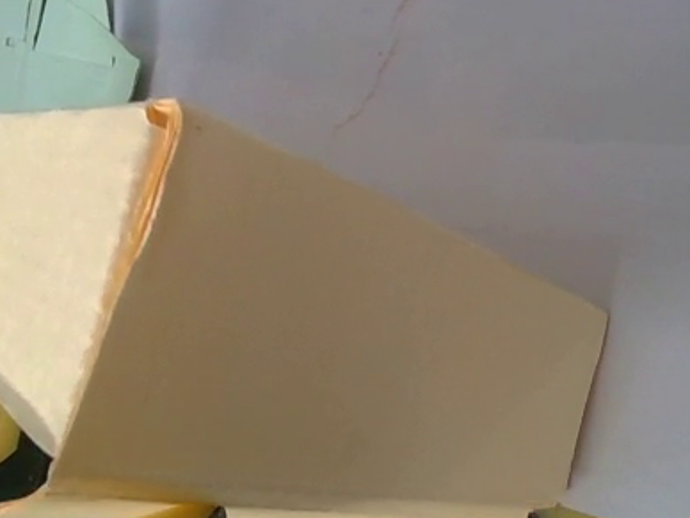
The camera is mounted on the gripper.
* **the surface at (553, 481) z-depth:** 135 millimeters
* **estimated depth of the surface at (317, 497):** 95 millimeters
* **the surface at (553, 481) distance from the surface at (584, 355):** 26 millimeters
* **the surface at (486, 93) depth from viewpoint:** 164 millimeters
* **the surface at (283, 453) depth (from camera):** 90 millimeters
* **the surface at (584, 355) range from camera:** 134 millimeters
